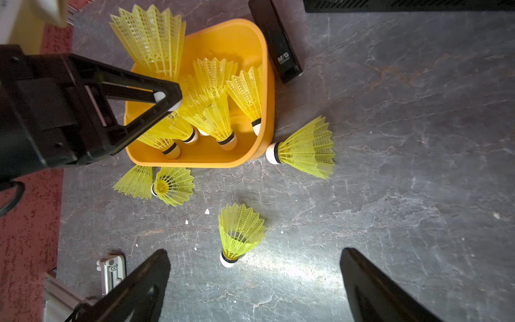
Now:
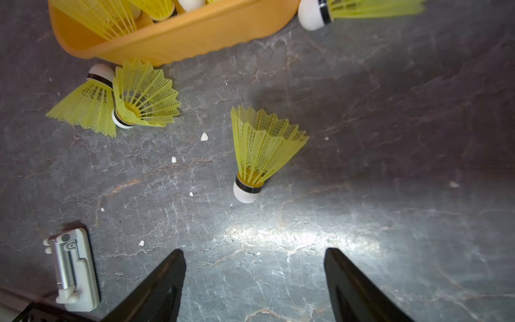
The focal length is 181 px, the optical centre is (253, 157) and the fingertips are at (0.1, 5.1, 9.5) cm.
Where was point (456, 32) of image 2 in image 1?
[360, 183]
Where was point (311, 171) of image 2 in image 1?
[271, 252]
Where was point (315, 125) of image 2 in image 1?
[275, 221]
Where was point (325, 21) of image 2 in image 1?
[278, 162]
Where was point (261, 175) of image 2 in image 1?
[235, 254]
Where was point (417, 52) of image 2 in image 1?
[337, 190]
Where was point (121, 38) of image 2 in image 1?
[166, 163]
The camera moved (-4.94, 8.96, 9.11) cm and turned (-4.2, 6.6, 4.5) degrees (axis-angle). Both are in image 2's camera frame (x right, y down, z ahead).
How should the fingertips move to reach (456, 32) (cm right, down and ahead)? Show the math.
Match in image 1: (360, 183)
Lens distortion: small, but non-square pixels can throw off triangulation
Depth by eye ≈ 13.2 cm
Right of the camera ≈ 14.9 cm
Down from the camera ≈ -8.6 cm
From the fingertips = (right, down, depth) − fingertips = (14.9, -8.6, 13.2) − (0.1, 5.1, 9.5) = (14.8, -13.7, 3.7) cm
Between the fingers? no
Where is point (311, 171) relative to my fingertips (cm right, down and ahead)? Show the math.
Match in image 1: (271, 252)
Lens distortion: small, but non-square pixels can throw off triangulation
Depth by eye ≈ 16.7 cm
Right of the camera = (x − centre x) × depth ÷ focal length = (311 − 253) × 16.7 ÷ 181 = 5.4 cm
Down from the camera = (y − centre y) × depth ÷ focal length = (171 − 157) × 16.7 ÷ 181 = 1.3 cm
From the fingertips = (right, down, depth) − fingertips = (5.4, 1.3, 16.7) − (0.1, 5.1, 9.5) = (5.3, -3.8, 7.2) cm
Between the fingers? no
